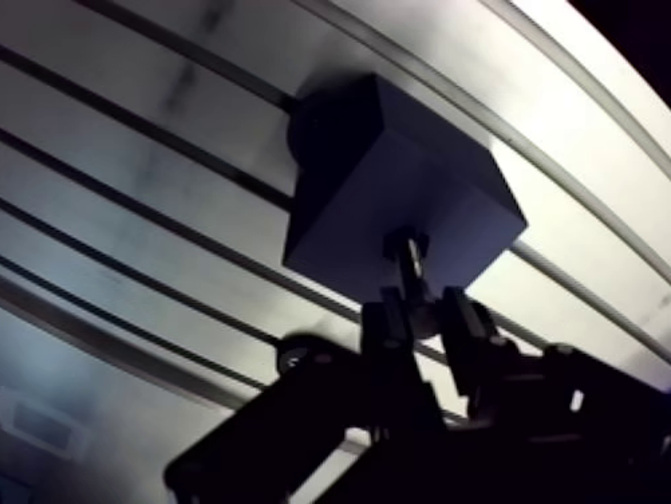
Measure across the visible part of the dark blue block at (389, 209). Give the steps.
True size ≈ 10.9 cm
Endpoints: (288, 141), (481, 270)
Apparent size = √((481 - 288)² + (270 - 141)²) = 232 px
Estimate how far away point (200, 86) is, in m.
0.239
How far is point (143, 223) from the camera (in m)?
0.290
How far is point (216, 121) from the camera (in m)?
0.251
